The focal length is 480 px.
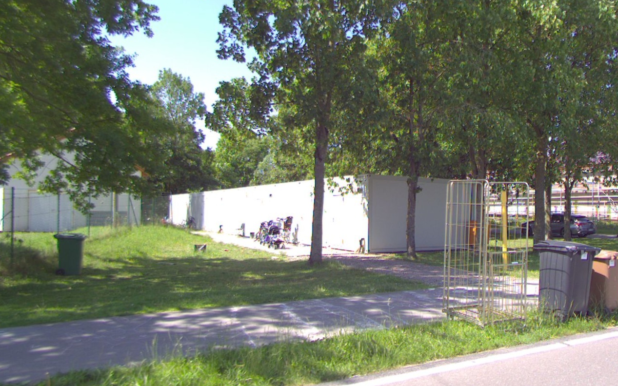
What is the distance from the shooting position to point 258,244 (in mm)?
20582

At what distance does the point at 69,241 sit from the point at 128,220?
10.4m

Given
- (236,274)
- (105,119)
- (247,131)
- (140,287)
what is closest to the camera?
(140,287)

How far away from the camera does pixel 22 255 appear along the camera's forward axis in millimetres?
13397

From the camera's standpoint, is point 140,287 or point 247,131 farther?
point 247,131

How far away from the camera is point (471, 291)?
26.0ft

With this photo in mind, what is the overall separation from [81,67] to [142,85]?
15.0 ft

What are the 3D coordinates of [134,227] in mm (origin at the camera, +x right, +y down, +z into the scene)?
(-7730, 1514, 22673)

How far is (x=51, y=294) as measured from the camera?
30.6 feet

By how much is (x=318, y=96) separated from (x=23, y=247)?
8.69 m

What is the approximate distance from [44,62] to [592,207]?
1583 inches

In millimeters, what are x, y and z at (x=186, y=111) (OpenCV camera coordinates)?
(-14775, -9482, 61162)

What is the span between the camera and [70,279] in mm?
11749

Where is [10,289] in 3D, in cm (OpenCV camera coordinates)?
(-599, 189, 1051)

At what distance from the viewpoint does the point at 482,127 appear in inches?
545

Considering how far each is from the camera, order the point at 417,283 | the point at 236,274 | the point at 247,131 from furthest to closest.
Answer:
the point at 247,131
the point at 236,274
the point at 417,283

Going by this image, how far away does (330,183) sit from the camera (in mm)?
17434

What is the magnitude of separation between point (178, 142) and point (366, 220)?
1737 inches

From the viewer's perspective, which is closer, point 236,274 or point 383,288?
point 383,288

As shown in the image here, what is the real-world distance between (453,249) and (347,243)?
422cm

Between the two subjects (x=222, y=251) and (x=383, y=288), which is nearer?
(x=383, y=288)

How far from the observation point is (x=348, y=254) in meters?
15.6

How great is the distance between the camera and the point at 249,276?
11.3 meters
